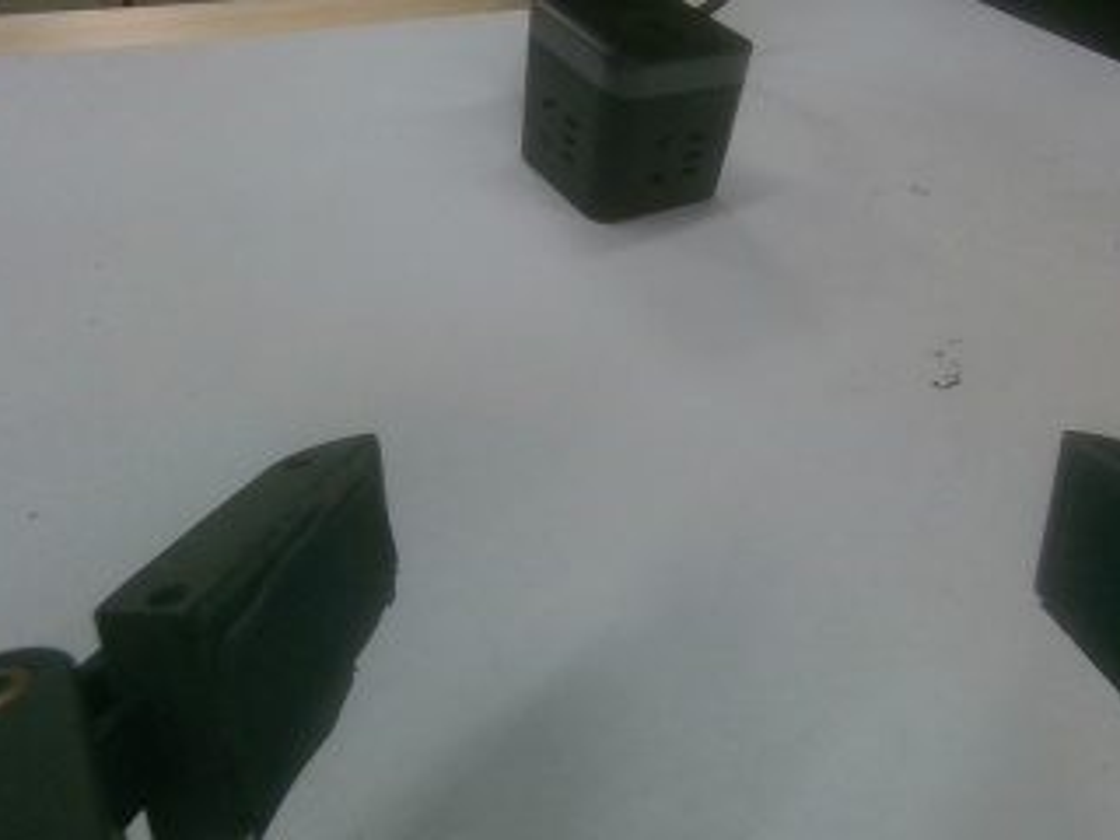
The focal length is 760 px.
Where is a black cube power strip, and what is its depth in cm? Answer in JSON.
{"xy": [638, 64], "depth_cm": 23.0}
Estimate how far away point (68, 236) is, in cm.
21.6
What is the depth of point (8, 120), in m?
0.252
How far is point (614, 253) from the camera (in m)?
0.255
